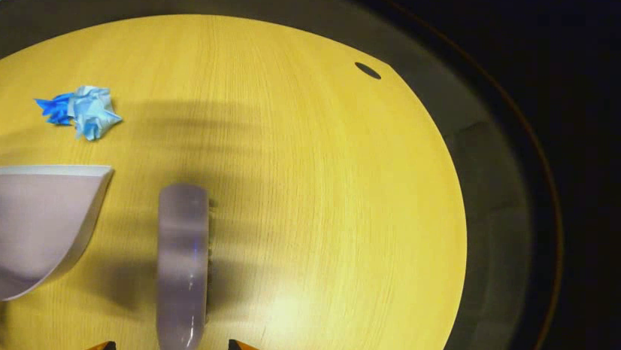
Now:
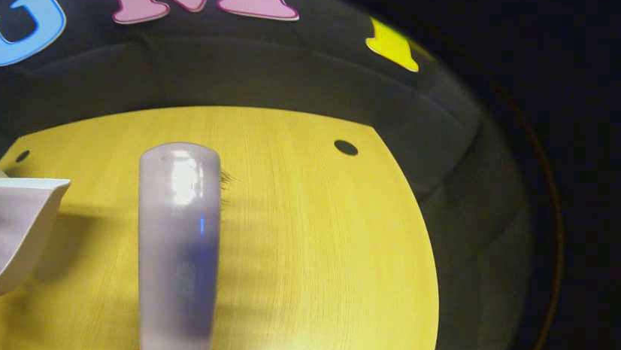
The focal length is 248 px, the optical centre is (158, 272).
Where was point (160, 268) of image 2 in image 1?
moved
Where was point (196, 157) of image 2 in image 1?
moved
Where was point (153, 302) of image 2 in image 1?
moved
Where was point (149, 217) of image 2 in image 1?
moved
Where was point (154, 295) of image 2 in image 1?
moved
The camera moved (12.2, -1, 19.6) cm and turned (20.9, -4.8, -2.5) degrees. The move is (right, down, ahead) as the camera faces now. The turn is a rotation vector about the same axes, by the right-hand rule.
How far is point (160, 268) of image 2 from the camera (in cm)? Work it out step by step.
Match in image 1: it moved, so can't triangulate
Depth ≈ 9.8 cm
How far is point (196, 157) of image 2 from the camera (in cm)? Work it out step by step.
Match in image 1: it moved, so can't triangulate
Depth ≈ 9.1 cm
